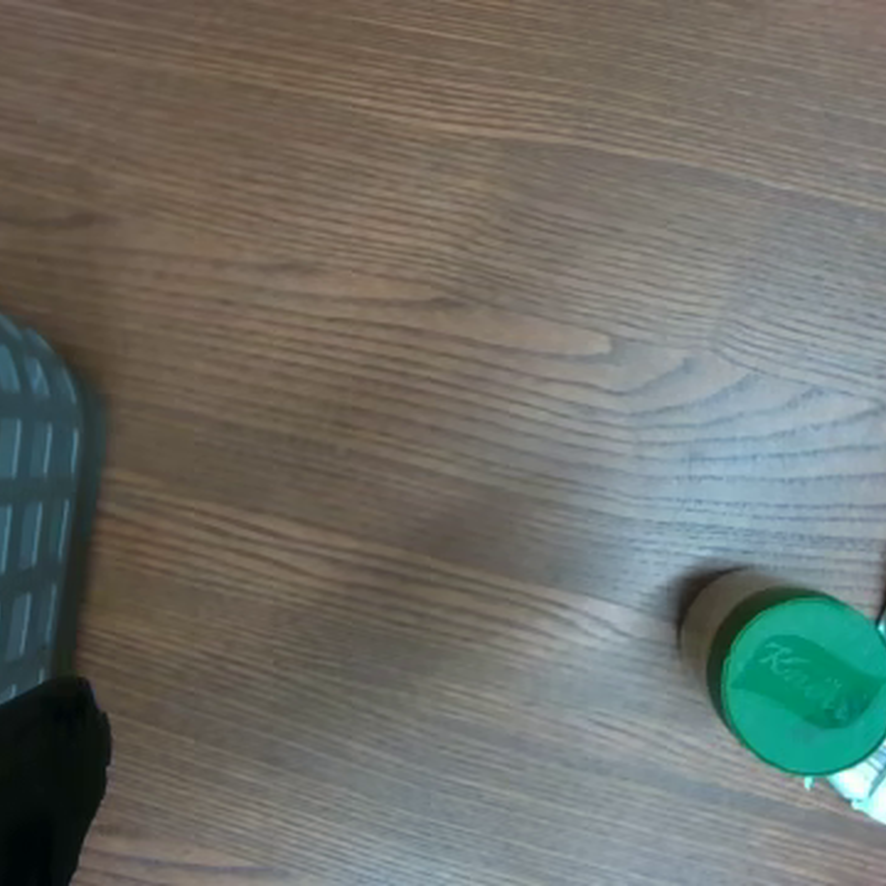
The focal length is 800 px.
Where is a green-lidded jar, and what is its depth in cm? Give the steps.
Pixel: (791, 660)
Edge pixels: (748, 749), (825, 595)
Apparent size = √((825 - 748)² + (749 - 595)²) = 172 px
Real size ≈ 6.3 cm
Distance = focal length × real size / apparent size = 800 × 6.3 / 172 = 29.3 cm
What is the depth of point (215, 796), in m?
0.380
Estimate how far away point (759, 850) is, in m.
0.371
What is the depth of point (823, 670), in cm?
29.2
